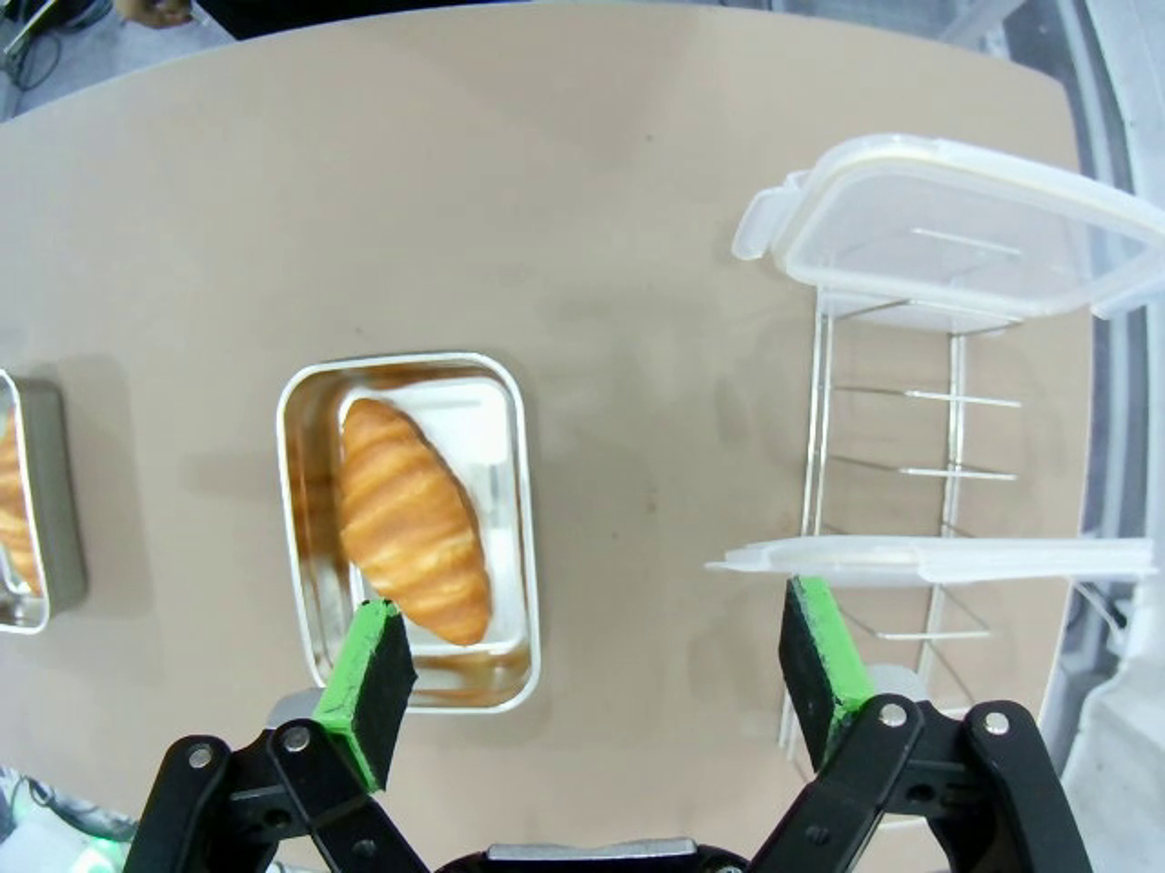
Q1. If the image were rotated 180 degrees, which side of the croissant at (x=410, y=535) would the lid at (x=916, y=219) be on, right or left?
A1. Left.

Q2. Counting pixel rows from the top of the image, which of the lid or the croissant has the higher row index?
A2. The croissant.

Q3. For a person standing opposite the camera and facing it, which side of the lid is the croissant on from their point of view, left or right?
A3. Right.

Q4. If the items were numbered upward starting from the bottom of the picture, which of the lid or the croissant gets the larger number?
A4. The lid.

